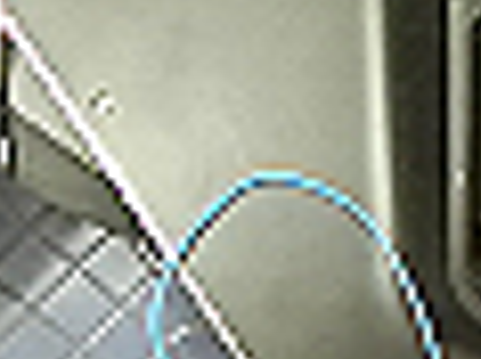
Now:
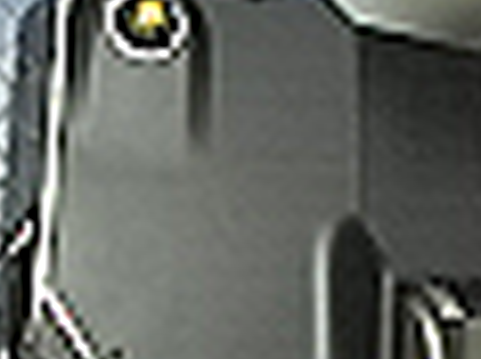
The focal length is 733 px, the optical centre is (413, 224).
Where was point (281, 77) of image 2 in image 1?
out of view
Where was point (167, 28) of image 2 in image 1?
out of view
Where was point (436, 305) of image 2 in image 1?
out of view
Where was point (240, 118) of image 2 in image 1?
out of view
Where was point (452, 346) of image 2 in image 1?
out of view
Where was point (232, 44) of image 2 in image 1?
out of view
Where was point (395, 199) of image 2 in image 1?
out of view
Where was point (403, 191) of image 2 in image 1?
out of view
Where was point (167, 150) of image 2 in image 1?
out of view
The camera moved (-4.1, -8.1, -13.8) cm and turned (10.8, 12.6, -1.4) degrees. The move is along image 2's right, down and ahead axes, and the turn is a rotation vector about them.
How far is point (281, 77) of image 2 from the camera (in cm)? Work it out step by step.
In image 1: out of view, so can't triangulate
Depth by eye: about 57.1 cm
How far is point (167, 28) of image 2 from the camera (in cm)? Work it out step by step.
In image 1: out of view, so can't triangulate
Depth by eye: about 51.9 cm
